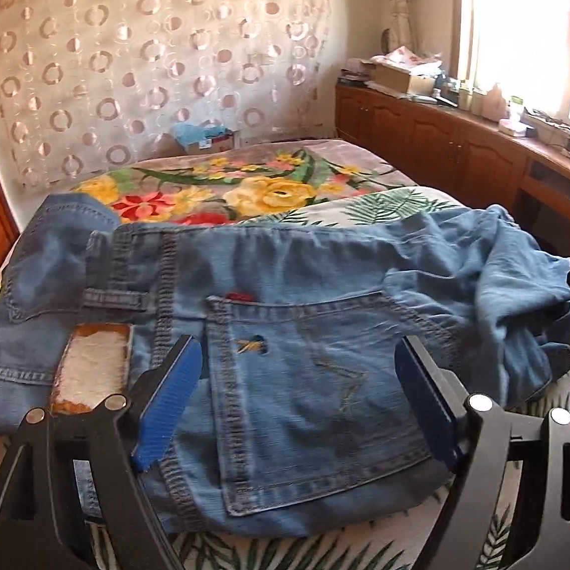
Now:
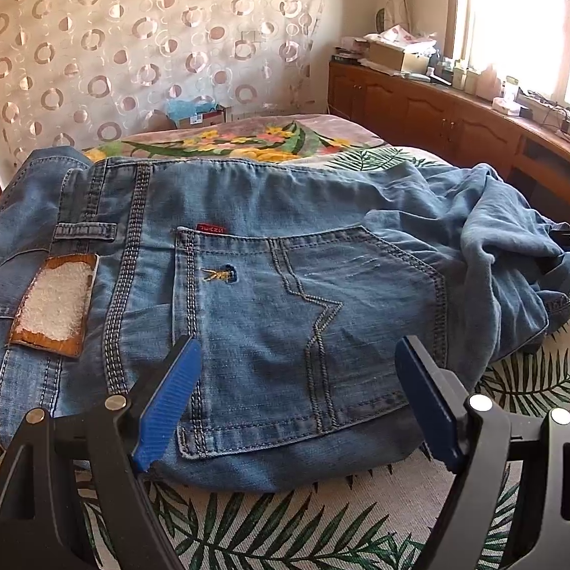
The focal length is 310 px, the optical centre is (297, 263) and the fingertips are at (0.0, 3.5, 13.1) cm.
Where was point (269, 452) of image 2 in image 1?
[304, 504]
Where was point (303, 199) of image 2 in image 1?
[326, 261]
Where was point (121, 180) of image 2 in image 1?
[148, 248]
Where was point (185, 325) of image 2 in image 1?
[226, 401]
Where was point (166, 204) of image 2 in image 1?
[195, 273]
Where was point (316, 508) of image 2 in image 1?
[343, 547]
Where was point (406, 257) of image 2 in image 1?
[423, 323]
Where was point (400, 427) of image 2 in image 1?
[415, 479]
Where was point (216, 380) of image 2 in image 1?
[257, 448]
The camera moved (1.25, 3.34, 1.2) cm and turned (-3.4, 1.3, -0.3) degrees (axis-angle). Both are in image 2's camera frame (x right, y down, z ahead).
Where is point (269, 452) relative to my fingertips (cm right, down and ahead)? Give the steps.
Same point in image 1: (304, 504)
Lens distortion: too large to triangulate
Depth by eye ≈ 12.1 cm
Right of the camera ≈ -1.3 cm
Down from the camera ≈ 8.5 cm
From the fingertips = (right, down, depth) − fingertips = (-1.3, 8.5, 12.1) − (0.0, 3.5, 13.1) = (-1.3, 5.0, -1.0) cm
Between the fingers? no
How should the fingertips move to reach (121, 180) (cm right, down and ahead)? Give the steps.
Same point in image 1: (148, 248)
Lens distortion: too large to triangulate
Depth by eye ≈ 17.9 cm
Right of the camera ≈ -11.9 cm
Down from the camera ≈ -5.6 cm
From the fingertips = (right, down, depth) − fingertips = (-11.9, -5.6, 17.9) − (0.0, 3.5, 13.1) = (-11.9, -9.1, 4.8) cm
Between the fingers? no
